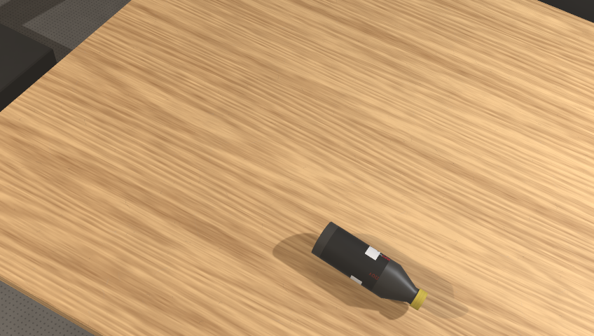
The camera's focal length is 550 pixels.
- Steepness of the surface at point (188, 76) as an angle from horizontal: 0 deg
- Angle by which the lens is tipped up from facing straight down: 36 deg
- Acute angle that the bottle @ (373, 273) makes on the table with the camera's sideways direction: 33 deg
